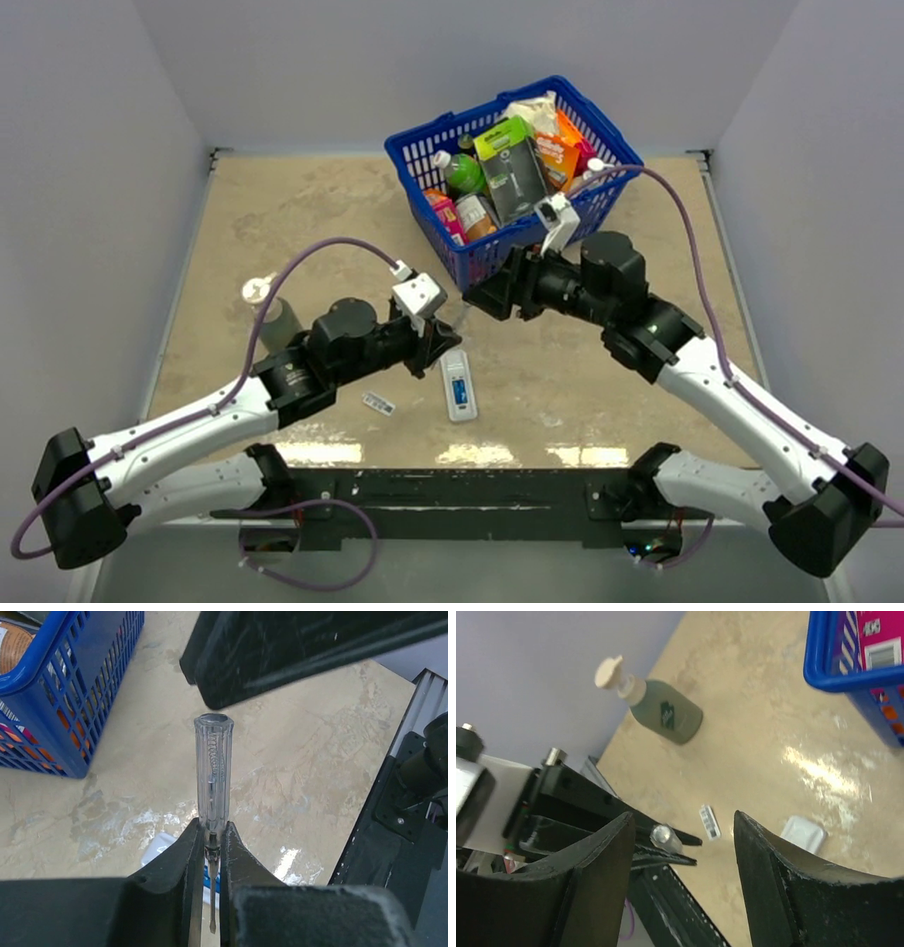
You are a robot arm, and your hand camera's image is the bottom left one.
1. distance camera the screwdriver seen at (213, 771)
4.2 inches
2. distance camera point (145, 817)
13.8 inches
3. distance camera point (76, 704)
11.0 inches
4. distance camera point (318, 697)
19.4 inches
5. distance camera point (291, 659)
2.9 inches
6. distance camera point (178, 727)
16.5 inches
